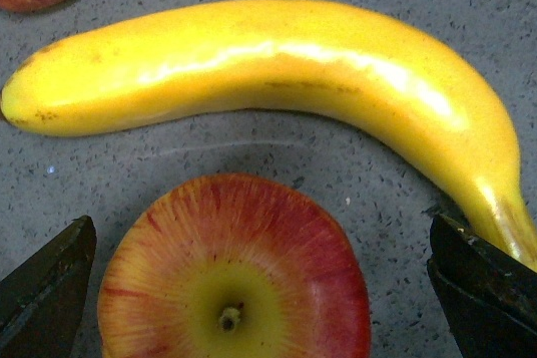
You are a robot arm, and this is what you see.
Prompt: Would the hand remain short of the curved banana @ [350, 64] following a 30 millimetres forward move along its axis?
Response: Yes.

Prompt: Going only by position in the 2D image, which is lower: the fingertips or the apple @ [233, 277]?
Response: The apple @ [233, 277] is lower in the 2D image.

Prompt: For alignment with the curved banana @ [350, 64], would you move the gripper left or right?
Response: Going by the photo, right.

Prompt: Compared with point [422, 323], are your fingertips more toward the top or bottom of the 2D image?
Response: The fingertips are nearer the top of the 2D image than point [422, 323].

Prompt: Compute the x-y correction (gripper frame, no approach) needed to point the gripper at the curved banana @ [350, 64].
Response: The gripper should go 3.4 centimetres to the right and 2.5 centimetres up.

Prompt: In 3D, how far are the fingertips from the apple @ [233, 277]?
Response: The apple @ [233, 277] is 2.0 centimetres away.

